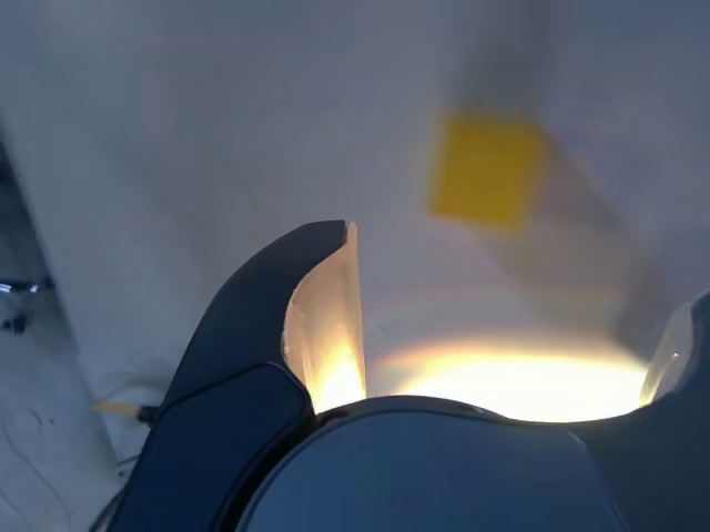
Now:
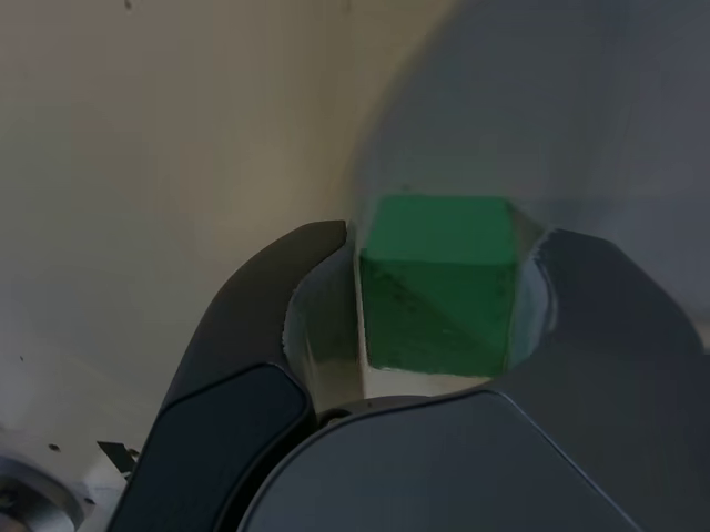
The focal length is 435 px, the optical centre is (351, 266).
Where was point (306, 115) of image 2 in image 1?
out of view
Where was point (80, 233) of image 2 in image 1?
[565, 230]
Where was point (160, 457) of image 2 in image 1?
on the gripper
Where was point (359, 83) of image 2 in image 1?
out of view
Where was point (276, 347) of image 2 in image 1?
on the gripper
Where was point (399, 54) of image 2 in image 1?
out of view
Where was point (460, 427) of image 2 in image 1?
on the gripper
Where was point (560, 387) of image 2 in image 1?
on the gripper
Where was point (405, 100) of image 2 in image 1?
out of view
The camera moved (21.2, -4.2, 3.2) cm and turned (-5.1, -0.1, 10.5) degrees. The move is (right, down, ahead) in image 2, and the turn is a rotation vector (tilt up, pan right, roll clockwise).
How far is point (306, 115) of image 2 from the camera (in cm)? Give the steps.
Match in image 1: out of view, so can't triangulate
Depth by eye ~ 13.4 cm
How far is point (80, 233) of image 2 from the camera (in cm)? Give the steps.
Match in image 1: (565, 230)
Lens distortion: small
Corrected for the turn = (565, 230) rotated by (5.1, 0.1, -10.5) degrees = (555, 151)
Disparity in x = 555 - 80 = 475 px
Pixels from centre = 555 - 351 = 204 px
Depth = (focal length * move right - pixels from centre * move ahead) / disparity = (435 * 21.2 - 204 * 3.2) / 475 = (9222 - 652.8) / 475 = 8569.2 / 475 = 18.0 cm
